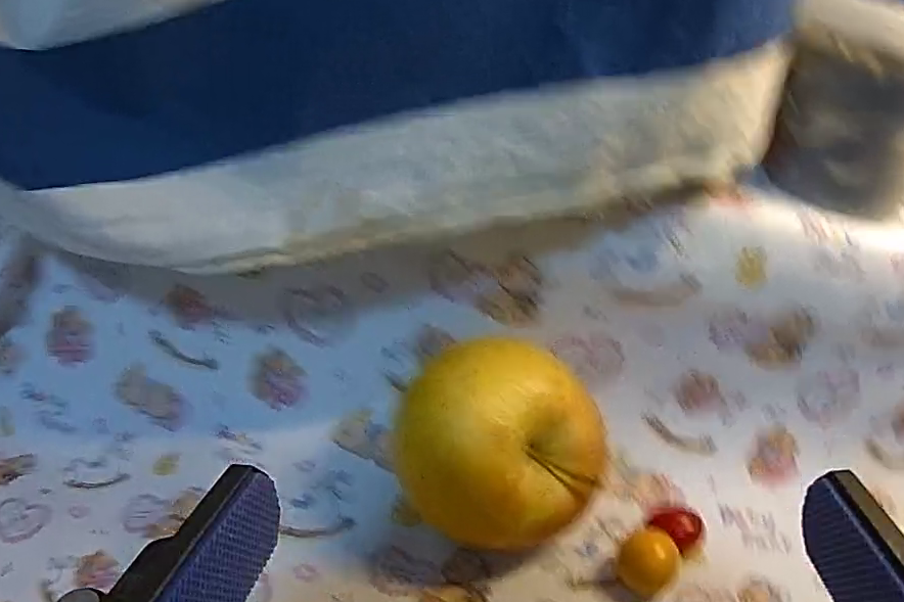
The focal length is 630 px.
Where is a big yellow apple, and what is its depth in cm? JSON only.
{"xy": [496, 440], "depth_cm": 22.9}
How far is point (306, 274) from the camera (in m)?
0.29
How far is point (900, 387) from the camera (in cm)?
30.1
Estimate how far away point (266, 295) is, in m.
0.29
